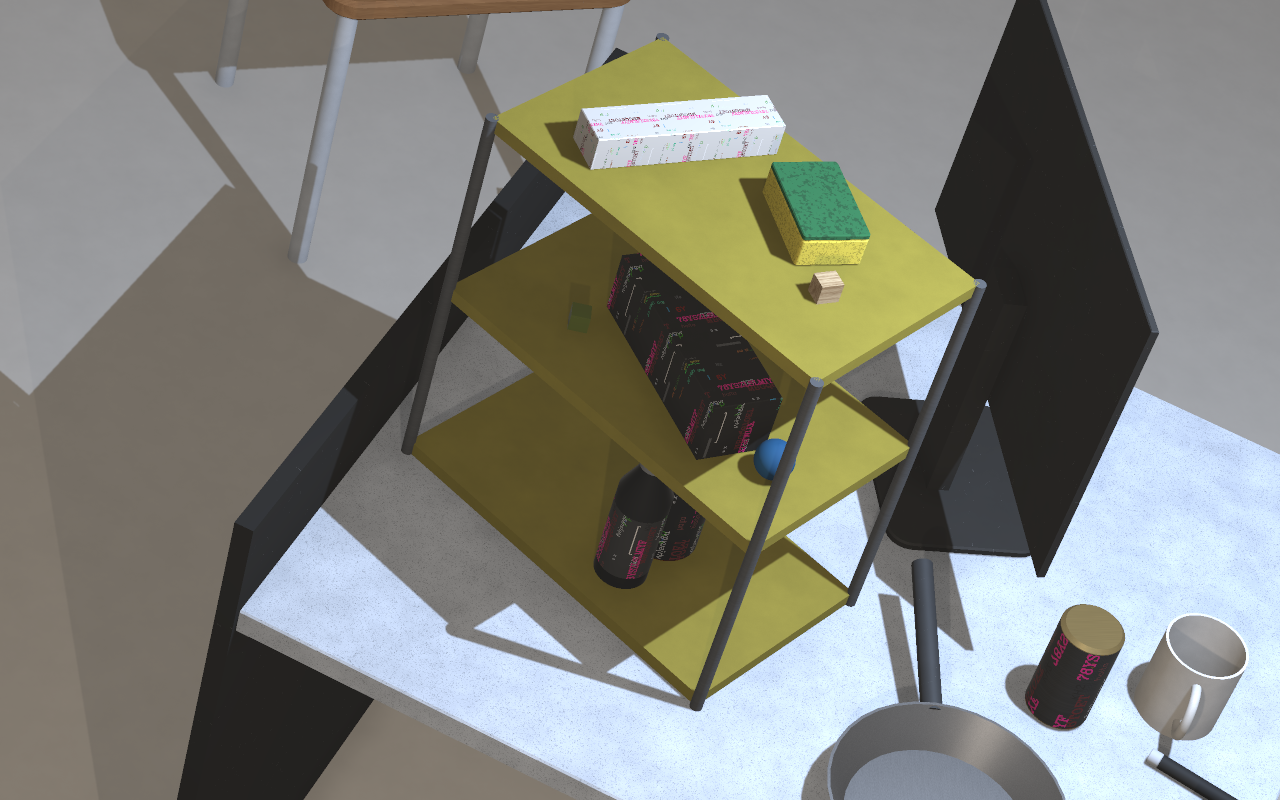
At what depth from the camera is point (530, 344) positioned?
3047mm

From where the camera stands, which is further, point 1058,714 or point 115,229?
point 115,229

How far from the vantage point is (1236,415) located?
4632 mm

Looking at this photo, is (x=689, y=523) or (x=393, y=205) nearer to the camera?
(x=689, y=523)

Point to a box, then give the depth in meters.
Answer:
[678,131], 2.925 meters

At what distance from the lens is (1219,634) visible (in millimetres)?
3198

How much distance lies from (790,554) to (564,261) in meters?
0.383

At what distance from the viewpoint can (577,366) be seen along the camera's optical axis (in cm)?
304.0

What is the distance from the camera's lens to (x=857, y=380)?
347.0 centimetres

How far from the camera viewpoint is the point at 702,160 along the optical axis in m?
2.961

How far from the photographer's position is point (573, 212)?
3563 mm

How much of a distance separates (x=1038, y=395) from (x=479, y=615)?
0.592m

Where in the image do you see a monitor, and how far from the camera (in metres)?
(1029, 321), 3.176 metres

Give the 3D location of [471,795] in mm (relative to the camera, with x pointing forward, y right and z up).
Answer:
(3799, -202, -473)

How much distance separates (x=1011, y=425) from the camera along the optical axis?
3.202 metres

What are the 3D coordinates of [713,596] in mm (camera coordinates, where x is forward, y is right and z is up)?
(3165, 73, -196)

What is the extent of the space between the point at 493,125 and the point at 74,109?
1733 millimetres

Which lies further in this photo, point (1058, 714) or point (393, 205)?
point (393, 205)

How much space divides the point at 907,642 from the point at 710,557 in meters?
0.216
